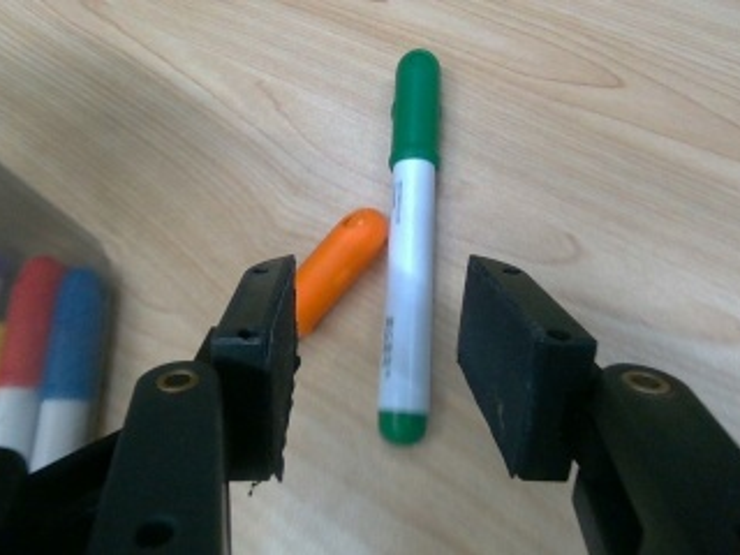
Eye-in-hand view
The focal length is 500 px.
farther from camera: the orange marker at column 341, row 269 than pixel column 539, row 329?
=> Yes
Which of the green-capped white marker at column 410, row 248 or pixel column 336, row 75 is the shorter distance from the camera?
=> The green-capped white marker at column 410, row 248 sits closer.
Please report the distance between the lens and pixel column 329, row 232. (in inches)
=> I'd say 7 inches.
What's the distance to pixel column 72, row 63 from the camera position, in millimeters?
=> The depth is 225 millimeters.
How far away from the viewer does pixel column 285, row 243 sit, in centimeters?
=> I'd say 18 centimeters.
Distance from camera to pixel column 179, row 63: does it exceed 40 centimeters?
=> No
